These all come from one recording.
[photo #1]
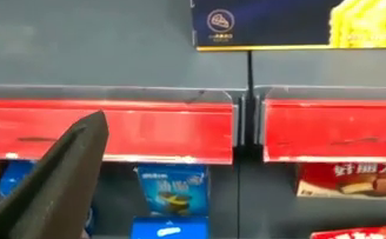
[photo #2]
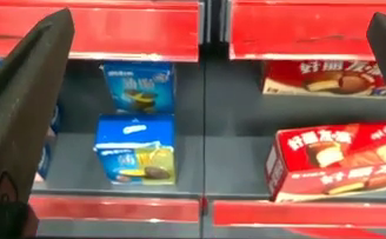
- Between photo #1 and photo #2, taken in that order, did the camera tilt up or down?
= down
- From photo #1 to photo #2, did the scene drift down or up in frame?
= up
